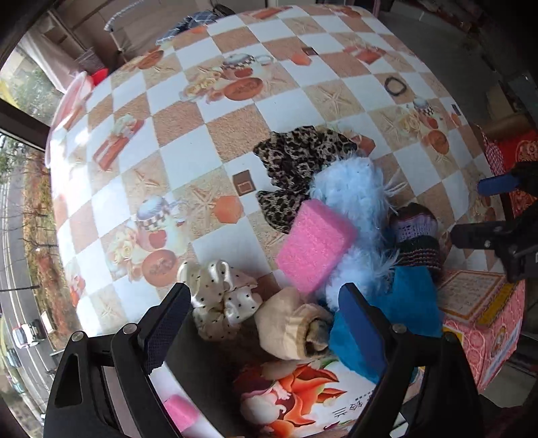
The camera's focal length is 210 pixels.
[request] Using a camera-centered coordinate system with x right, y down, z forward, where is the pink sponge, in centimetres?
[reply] (3.8, 1.1, 14.9)
